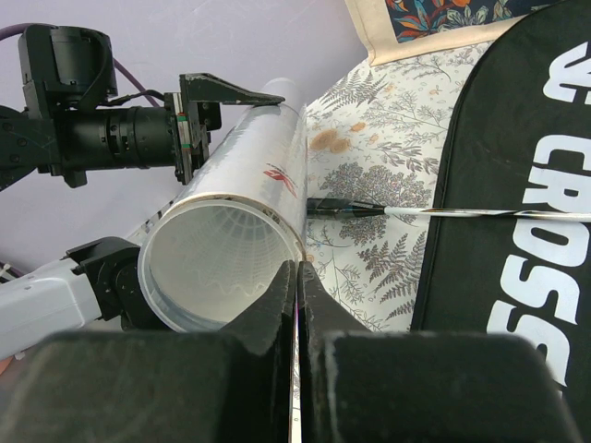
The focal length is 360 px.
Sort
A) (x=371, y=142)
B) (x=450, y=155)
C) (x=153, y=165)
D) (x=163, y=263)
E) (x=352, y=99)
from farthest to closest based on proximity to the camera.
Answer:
(x=352, y=99) > (x=371, y=142) > (x=450, y=155) > (x=153, y=165) > (x=163, y=263)

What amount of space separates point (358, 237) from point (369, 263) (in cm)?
3.8

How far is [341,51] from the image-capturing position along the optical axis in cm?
65.5

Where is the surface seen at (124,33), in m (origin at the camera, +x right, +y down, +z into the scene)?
(-0.256, -0.281, 0.523)

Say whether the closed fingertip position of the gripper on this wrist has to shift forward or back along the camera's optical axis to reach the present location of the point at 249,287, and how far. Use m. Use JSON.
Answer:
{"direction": "forward", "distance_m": 0.021}

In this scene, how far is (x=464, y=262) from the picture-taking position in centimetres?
30.0

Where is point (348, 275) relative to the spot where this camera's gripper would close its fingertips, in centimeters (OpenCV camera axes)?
(5.1, 3.1, 21.5)

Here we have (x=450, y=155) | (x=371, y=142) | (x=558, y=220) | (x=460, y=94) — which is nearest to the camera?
(x=558, y=220)

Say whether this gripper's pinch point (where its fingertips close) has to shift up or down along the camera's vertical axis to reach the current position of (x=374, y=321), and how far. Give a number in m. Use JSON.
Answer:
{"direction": "down", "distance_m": 0.066}

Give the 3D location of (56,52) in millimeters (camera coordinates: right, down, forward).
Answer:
(-197, -141, 290)

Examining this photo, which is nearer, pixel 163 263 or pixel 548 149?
pixel 163 263

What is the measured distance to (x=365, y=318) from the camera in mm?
325

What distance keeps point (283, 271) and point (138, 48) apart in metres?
0.551

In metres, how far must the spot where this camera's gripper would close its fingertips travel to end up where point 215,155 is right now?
0.089

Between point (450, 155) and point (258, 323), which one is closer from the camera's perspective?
point (258, 323)

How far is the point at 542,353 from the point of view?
23.7 cm

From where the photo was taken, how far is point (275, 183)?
6.56 inches

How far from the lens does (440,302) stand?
288 mm

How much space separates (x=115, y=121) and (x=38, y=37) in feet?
0.261

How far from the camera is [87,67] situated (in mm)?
300

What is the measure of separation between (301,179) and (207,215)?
0.064 meters

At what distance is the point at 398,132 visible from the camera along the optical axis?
1.507 ft

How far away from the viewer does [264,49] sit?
23.87 inches

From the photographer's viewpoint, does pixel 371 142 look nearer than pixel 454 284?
No

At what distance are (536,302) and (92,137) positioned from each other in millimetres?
377

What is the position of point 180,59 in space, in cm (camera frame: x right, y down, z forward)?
(-18.8, -26.3, 56.8)

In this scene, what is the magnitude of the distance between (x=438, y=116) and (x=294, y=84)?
0.179 meters
